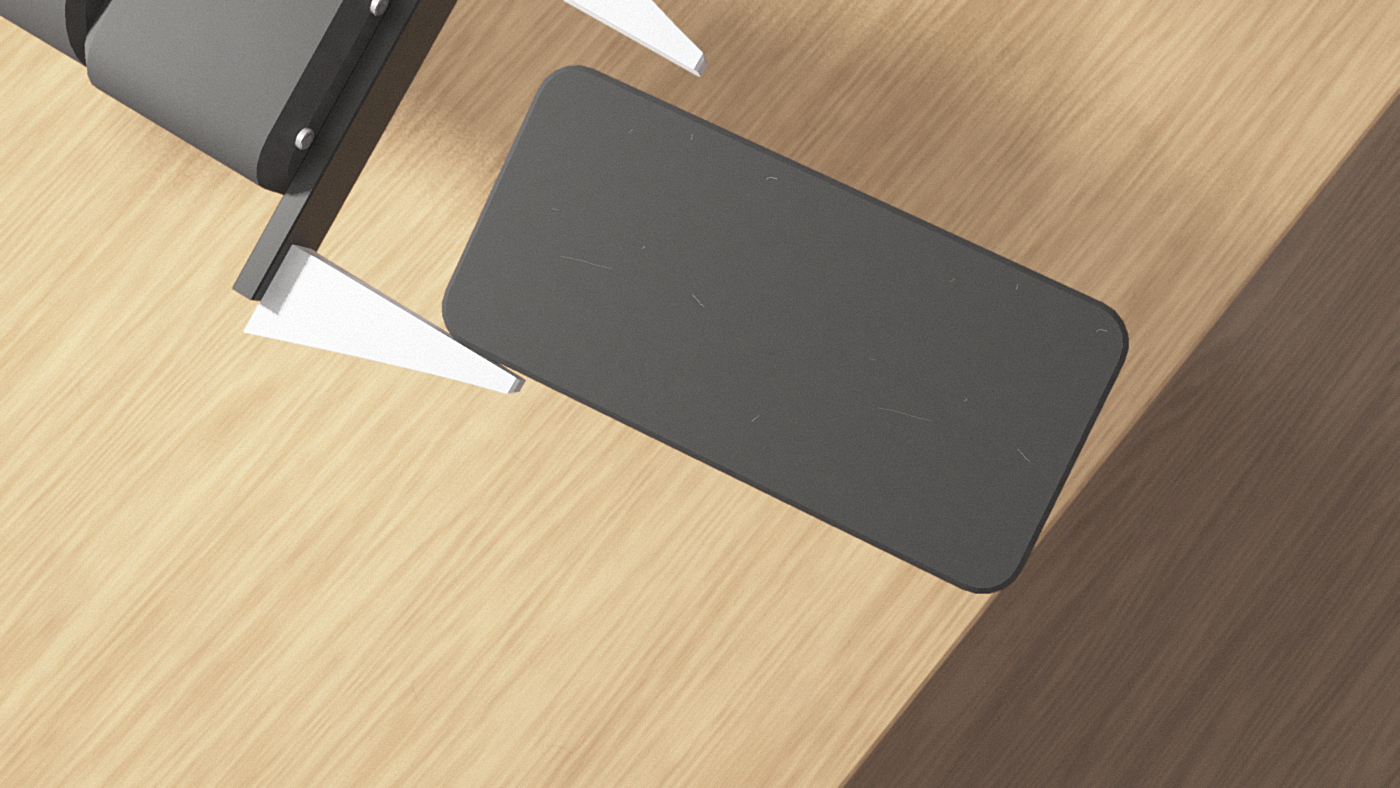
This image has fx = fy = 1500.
Question: So how far away from us is the phone seen at (785, 328) in this picture?
Answer: 33.2cm

Question: Determine whether point (150, 533) is positioned at a distance of less than 35cm from the camera. (Y/N)
Answer: N

Question: What depth does the camera see point (1274, 182) at?
Answer: 68.2cm

Question: How far does the camera sit from point (792, 735)?
Answer: 62.9cm

Question: Kindly provide the distance between point (1171, 617) and the phone seen at (785, 328).
Answer: 121.4cm

Question: Distance of point (792, 735) relative to point (150, 533)?
Answer: 28.9cm

Question: Find the real distance, not the image one, between point (878, 201) and point (1368, 153).
Answer: 139.4cm

